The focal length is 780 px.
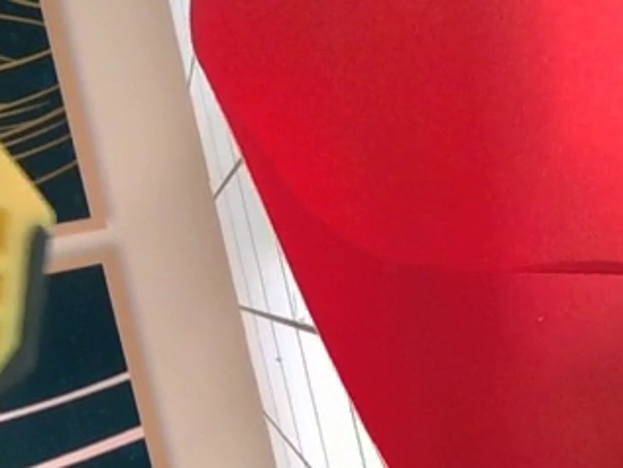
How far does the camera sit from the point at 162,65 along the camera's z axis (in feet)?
2.512

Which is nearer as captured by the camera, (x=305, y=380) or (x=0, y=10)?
(x=305, y=380)

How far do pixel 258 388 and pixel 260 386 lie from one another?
0.123 feet

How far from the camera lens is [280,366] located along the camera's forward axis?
533mm

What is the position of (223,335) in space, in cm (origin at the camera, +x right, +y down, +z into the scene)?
(-8.2, 9.7, 75.4)

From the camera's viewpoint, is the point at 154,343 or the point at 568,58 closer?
the point at 568,58

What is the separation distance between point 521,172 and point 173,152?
66.9cm

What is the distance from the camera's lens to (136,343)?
0.746 m

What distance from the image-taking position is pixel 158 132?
761mm

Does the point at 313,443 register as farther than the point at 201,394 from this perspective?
No

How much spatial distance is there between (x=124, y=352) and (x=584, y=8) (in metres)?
0.691

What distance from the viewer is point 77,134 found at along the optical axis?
0.755 meters

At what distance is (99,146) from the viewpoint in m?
0.755

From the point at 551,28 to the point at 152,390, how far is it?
2.251ft

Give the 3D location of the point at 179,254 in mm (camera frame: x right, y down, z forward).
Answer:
(-120, 21, 755)

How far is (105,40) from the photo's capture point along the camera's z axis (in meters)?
0.763

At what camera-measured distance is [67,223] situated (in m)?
0.747

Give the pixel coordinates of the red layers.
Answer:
(553, 217)
